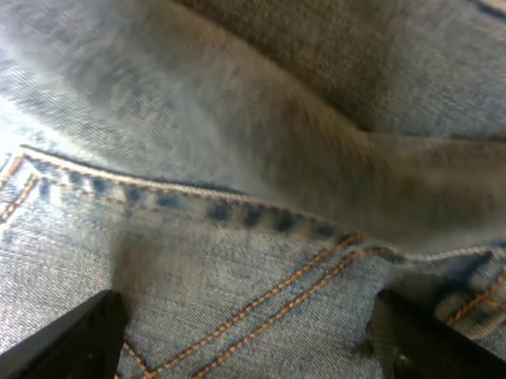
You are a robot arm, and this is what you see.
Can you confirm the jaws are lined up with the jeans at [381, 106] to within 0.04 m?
No.
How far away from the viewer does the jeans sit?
0.079 m.
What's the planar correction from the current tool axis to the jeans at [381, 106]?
Right by 0.030 m, up by 0.053 m.
